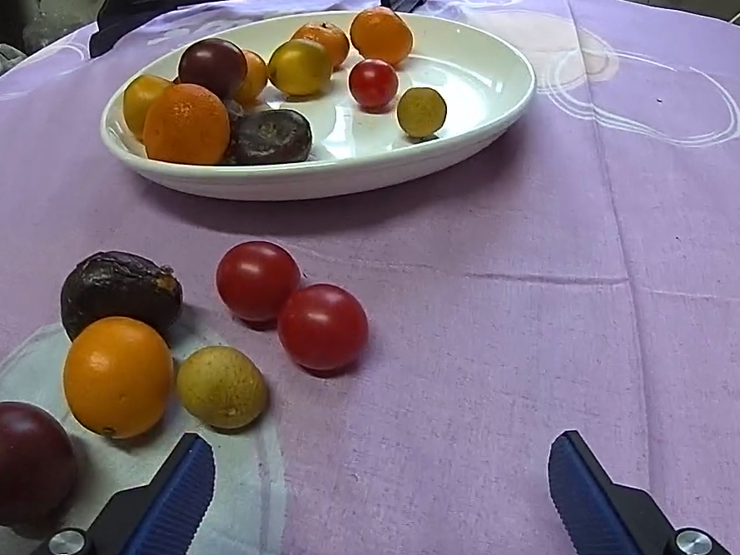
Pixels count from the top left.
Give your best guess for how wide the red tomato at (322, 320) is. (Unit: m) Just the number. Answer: 0.029
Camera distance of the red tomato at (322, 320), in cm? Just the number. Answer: 15.8
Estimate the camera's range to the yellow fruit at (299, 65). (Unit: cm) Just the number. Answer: 28.3
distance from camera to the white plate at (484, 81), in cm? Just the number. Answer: 29.6
